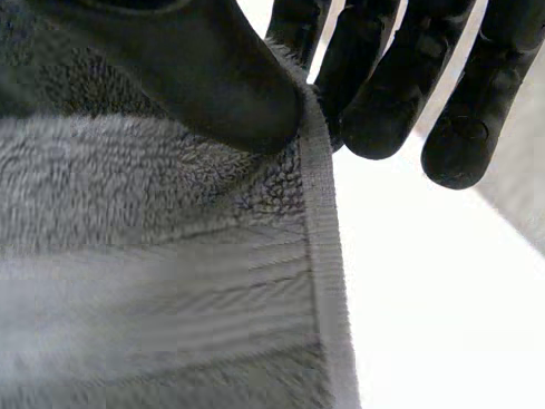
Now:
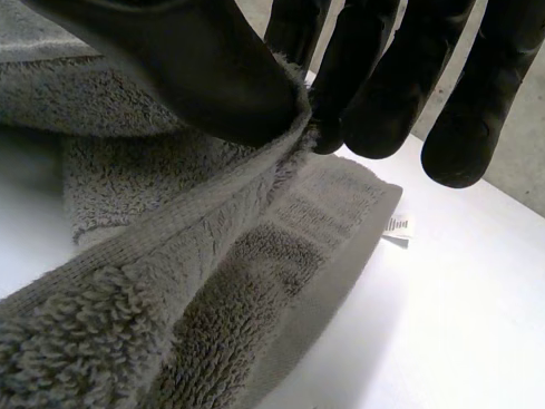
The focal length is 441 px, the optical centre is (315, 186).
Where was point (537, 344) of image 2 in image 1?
out of view
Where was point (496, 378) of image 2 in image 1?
out of view
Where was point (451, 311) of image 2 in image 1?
out of view
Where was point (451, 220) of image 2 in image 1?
out of view
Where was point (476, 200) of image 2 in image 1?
out of view
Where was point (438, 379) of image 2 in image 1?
out of view
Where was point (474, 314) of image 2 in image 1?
out of view
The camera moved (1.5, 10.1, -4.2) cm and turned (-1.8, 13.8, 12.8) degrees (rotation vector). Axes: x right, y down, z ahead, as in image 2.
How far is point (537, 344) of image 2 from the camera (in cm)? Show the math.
In image 1: out of view, so can't triangulate
Depth by eye ~ 35.7 cm
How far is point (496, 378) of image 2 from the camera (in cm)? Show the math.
In image 1: out of view, so can't triangulate
Depth by eye ~ 30.4 cm
